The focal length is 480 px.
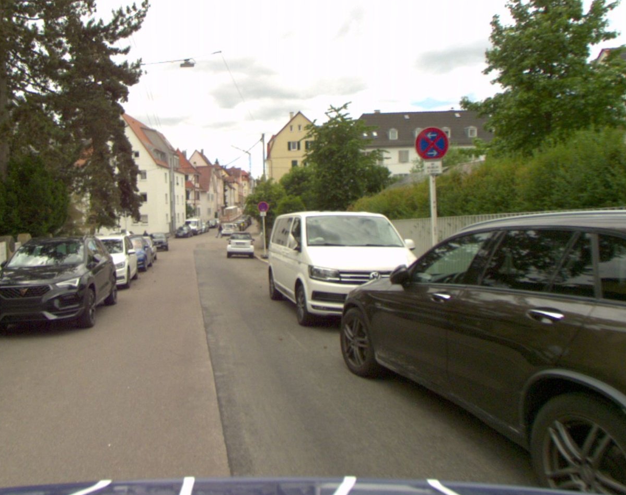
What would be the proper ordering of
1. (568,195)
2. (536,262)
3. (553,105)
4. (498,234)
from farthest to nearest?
(553,105) > (498,234) > (568,195) > (536,262)

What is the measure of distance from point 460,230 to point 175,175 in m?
60.0

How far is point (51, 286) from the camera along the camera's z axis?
679 centimetres

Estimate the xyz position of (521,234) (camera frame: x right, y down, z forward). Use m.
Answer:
(3.49, -0.24, 9.81)

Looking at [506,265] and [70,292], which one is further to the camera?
[70,292]

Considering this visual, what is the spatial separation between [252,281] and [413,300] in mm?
11987

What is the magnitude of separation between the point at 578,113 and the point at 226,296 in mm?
10699

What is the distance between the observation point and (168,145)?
63.1m

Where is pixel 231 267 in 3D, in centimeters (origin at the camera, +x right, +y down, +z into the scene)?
(-393, 94, 2154)

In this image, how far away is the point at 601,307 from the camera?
2833 mm

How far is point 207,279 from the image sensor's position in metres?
16.1

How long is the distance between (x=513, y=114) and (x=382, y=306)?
12.6 m

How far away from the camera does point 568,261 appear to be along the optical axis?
3086mm

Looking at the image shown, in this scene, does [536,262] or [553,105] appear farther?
[553,105]

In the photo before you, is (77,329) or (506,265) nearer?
(506,265)

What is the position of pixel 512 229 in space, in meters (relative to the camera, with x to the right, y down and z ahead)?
(3.42, -0.34, 10.02)

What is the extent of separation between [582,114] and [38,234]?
17720mm

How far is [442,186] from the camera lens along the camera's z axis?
12708 millimetres

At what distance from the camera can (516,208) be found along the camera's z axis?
10.2 metres

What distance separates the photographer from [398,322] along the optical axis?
445 centimetres

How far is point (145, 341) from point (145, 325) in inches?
51.4

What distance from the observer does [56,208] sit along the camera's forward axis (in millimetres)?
16108

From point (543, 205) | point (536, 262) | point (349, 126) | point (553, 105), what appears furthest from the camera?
point (349, 126)
